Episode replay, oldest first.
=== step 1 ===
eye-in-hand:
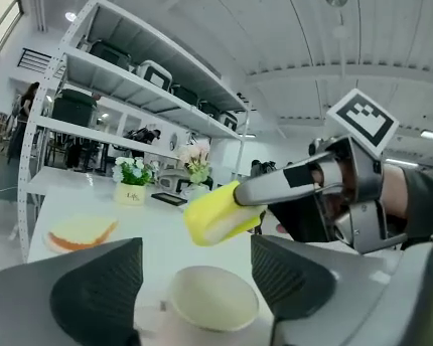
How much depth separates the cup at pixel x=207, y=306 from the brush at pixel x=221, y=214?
Approx. 5.5 cm.
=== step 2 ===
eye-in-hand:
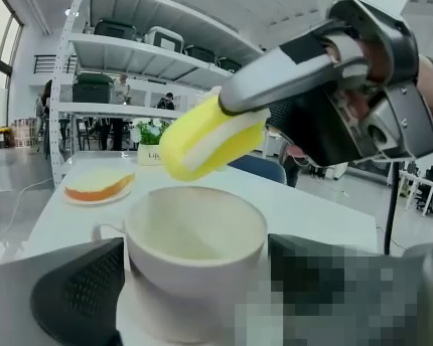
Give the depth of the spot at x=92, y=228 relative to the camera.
Approx. 16.5 cm.
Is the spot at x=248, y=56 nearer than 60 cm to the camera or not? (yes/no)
No.
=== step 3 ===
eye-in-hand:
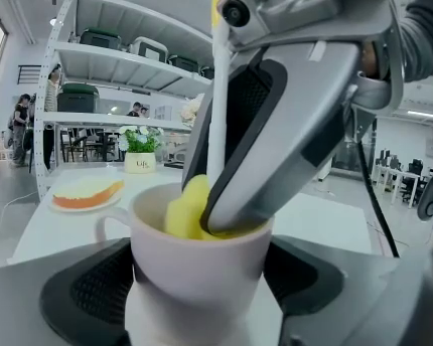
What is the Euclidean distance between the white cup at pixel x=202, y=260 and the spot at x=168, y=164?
Approx. 69.8 cm.
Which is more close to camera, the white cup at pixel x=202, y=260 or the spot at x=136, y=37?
The white cup at pixel x=202, y=260.
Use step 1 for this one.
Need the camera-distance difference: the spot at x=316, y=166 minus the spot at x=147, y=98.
Approx. -99.8 cm.
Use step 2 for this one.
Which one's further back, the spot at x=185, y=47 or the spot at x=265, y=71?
The spot at x=185, y=47.
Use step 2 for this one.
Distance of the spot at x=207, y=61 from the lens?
Approx. 112.6 cm.
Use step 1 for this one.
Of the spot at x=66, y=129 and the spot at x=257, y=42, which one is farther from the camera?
The spot at x=257, y=42.
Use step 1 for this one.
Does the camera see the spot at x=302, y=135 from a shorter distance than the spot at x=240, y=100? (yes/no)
No.
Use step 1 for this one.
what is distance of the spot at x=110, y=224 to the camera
Approx. 27.5 cm.
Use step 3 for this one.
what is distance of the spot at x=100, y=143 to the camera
Approx. 337.1 cm.
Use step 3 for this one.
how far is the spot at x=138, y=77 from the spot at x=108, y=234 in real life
Approx. 138.9 cm.
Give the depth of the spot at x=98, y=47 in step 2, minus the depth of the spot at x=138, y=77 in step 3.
-46.4 cm.
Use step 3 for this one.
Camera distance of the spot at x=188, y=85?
Approx. 127.3 cm.
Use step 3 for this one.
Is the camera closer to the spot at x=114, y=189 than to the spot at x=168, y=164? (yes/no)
Yes.
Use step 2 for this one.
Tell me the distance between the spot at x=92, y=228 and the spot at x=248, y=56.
Approx. 199.0 cm.
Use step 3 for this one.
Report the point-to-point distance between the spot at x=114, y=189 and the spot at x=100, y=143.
Approx. 432.4 cm.
